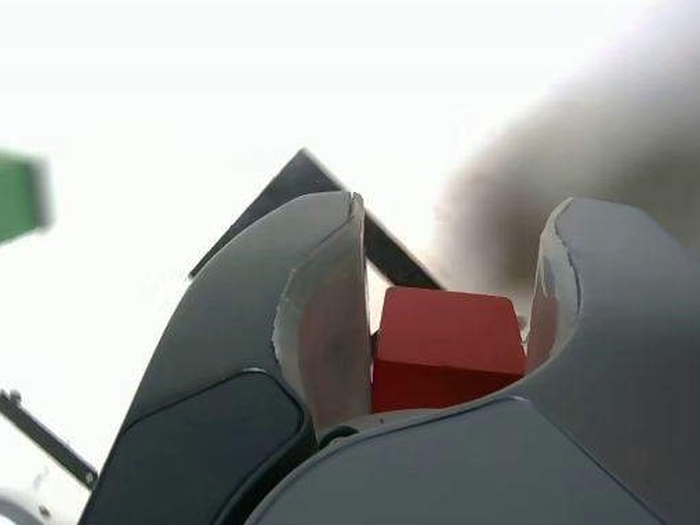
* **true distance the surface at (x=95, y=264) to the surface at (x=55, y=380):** 9.6 cm
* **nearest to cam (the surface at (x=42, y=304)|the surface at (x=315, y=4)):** the surface at (x=315, y=4)
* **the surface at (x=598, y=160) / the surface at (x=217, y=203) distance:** 17.6 cm
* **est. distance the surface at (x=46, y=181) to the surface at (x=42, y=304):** 7.9 cm
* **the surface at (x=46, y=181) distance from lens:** 28.9 cm
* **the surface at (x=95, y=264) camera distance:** 30.1 cm
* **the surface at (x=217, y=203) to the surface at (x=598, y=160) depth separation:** 5.0 cm
